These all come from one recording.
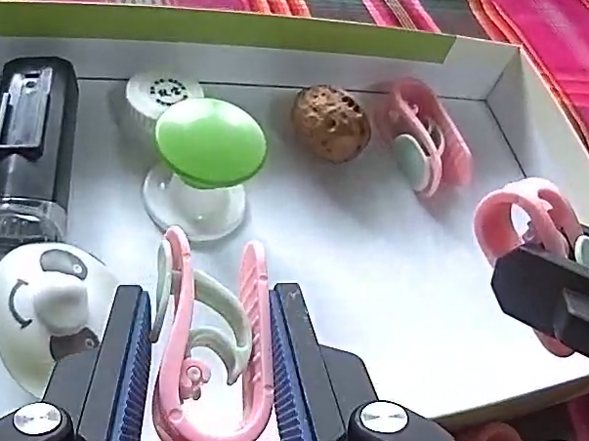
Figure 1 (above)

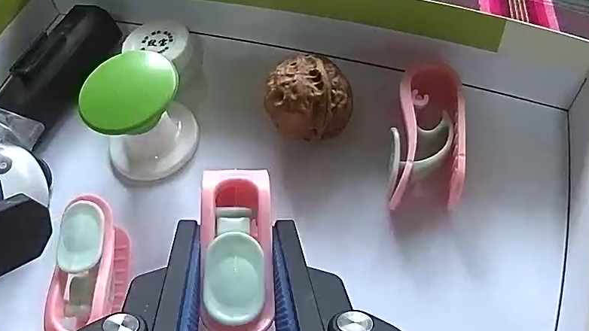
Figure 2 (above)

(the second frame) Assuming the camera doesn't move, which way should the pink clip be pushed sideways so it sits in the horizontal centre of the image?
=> right
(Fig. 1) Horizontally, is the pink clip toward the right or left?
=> right
